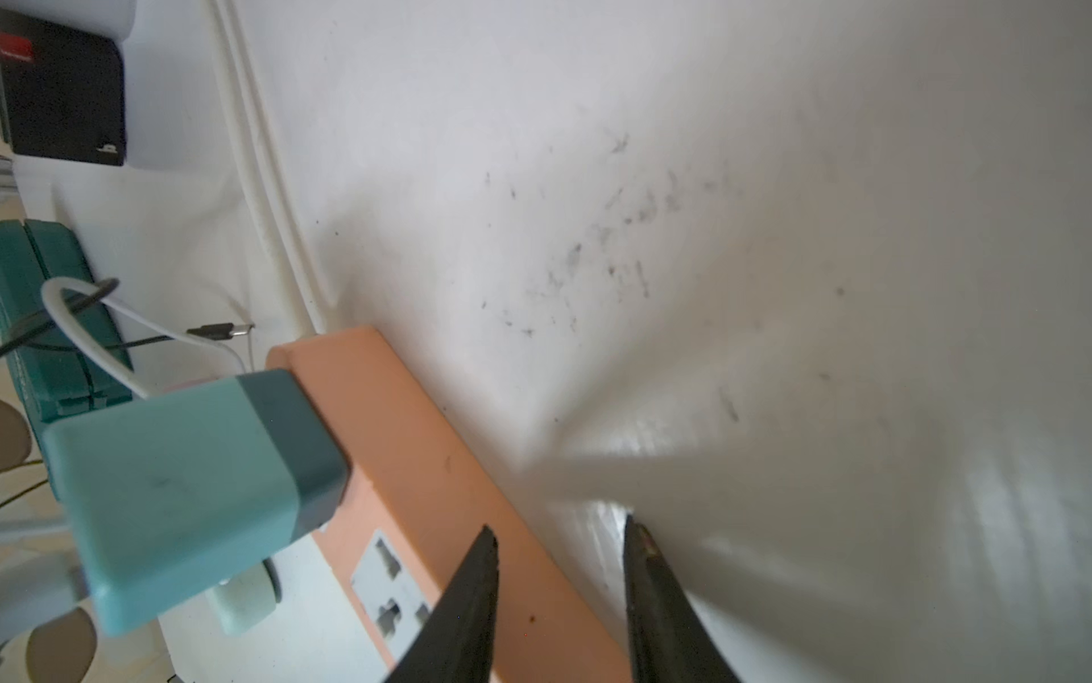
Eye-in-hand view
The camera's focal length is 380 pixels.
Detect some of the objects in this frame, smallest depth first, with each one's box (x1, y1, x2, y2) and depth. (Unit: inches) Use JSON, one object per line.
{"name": "teal power adapter", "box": [43, 370, 348, 636], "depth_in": 3.2}
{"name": "orange power strip", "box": [267, 327, 630, 683], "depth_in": 4.1}
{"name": "white cable", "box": [201, 0, 327, 337], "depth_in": 6.3}

